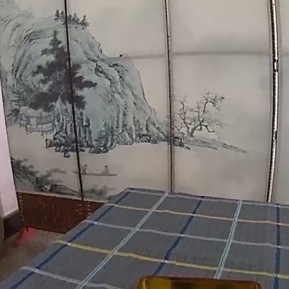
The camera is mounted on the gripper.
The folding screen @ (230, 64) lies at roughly 1.2 meters from the camera.
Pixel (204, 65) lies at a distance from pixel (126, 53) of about 0.4 meters.
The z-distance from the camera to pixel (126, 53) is 1.5 meters.
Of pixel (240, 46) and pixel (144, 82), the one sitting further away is pixel (144, 82).
